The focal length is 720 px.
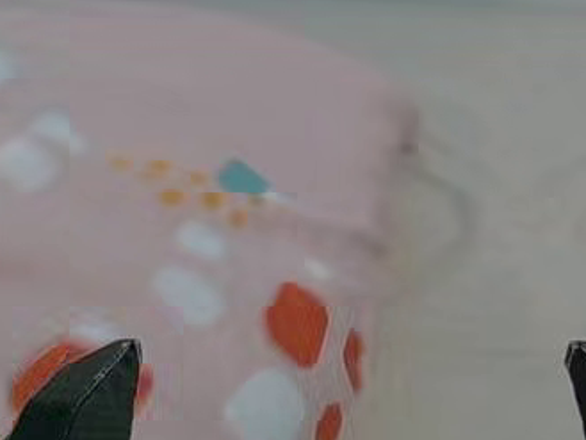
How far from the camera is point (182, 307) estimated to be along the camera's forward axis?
0.309 meters

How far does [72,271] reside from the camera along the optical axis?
0.304m

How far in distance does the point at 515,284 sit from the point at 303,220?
5.86 inches

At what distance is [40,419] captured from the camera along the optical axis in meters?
0.084

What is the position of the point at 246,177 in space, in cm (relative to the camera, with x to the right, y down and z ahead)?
(-2.5, -2.3, 39.4)

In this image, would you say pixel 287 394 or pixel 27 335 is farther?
pixel 287 394

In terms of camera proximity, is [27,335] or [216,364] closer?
[27,335]

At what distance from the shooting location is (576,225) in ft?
1.658

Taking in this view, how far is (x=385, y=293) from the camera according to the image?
0.415 m

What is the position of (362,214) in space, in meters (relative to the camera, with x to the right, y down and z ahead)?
(0.041, -0.003, 0.429)

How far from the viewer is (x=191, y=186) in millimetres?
369

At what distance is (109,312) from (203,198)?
91 millimetres

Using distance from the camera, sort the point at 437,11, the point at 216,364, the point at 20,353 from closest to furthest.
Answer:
1. the point at 20,353
2. the point at 216,364
3. the point at 437,11

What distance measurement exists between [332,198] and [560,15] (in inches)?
23.33

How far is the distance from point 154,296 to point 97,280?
0.97 inches

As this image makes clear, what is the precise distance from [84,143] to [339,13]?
56.0 centimetres

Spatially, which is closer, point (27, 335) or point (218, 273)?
point (27, 335)

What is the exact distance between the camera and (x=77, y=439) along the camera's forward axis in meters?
0.084

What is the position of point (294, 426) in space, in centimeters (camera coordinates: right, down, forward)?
(0.1, 8.7, 29.7)

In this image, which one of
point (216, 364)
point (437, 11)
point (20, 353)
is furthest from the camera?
point (437, 11)

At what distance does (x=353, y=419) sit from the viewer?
0.333 metres

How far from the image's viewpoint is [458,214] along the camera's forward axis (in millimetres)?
504

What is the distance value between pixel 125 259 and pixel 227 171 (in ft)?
0.304
